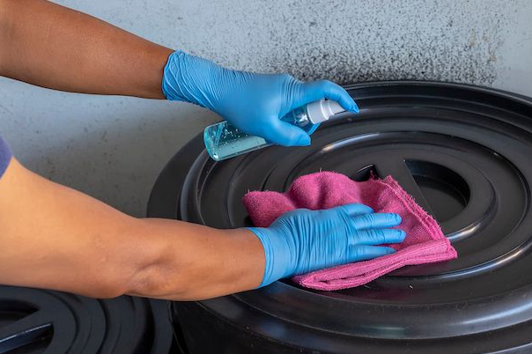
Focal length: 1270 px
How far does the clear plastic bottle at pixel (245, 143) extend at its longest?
Approximately 0.16m

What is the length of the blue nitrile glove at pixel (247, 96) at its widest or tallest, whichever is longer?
Approximately 0.22m

